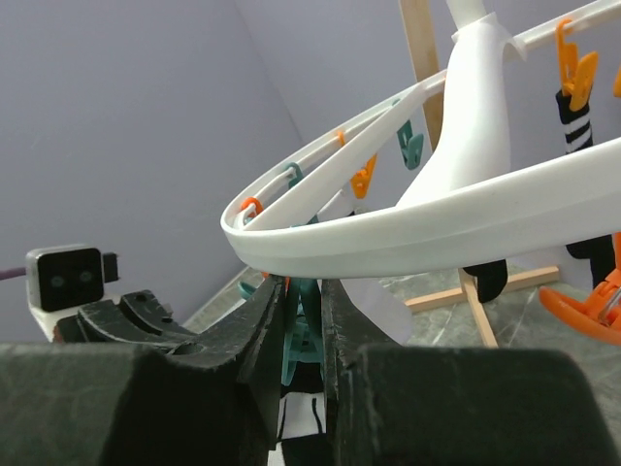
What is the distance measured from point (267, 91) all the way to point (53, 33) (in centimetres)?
40.2

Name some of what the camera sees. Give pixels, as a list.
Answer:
- striped sock (304, 422)

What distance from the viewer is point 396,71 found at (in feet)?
1.89

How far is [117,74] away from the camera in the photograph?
672 mm

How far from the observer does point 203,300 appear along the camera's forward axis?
36.14 inches

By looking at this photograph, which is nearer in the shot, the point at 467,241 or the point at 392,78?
the point at 467,241

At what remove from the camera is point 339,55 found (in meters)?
0.65

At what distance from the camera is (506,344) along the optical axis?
1.826ft

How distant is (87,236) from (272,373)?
758 mm

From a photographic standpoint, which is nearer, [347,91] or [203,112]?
[347,91]

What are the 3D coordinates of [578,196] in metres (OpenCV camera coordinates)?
(0.057, -0.008, 0.083)

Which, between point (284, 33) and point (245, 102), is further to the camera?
point (245, 102)

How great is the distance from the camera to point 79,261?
267 mm

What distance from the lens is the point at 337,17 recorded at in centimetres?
59.5

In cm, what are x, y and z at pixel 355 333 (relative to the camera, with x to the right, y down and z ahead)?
(0.8, 2.3, 8.4)

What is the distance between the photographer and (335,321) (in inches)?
3.62

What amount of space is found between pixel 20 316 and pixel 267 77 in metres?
0.68
